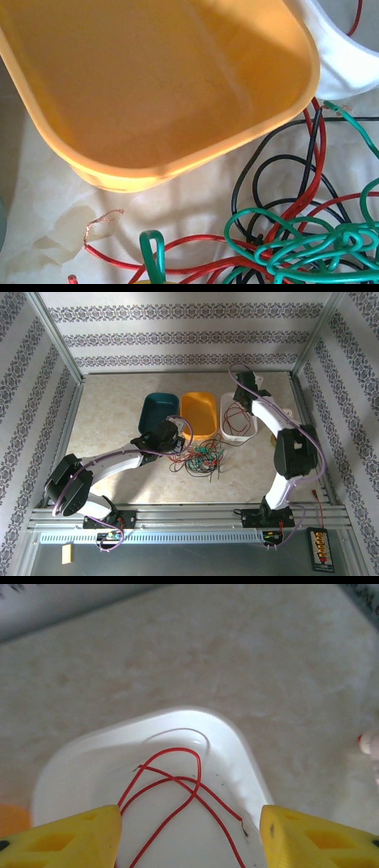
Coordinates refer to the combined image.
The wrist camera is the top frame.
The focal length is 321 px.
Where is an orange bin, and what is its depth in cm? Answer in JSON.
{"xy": [145, 76], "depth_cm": 23.1}
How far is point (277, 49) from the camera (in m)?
0.202
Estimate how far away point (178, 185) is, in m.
0.213
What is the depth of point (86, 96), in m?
0.219
